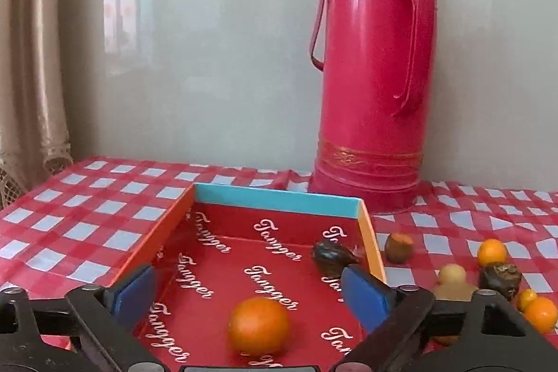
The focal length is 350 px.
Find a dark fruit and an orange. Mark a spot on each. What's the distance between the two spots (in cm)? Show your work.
Dark fruit: pixel (329, 255), depth ≈ 28.9 cm
Orange: pixel (259, 326), depth ≈ 20.6 cm
Offset across the image ≈ 6.7 cm
Depth offset = 28.9 - 20.6 = 8.3 cm
Straight-line distance = sqrt(offset across the image^2 + depth offset^2) = sqrt(6.7^2 + 8.3^2) = 10.7 cm
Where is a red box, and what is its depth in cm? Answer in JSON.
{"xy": [278, 201], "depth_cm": 34.3}
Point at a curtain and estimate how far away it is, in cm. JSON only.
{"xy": [14, 22], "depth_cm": 47.4}
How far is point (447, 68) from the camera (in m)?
0.480
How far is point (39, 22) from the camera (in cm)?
49.5
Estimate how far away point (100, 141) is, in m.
0.644
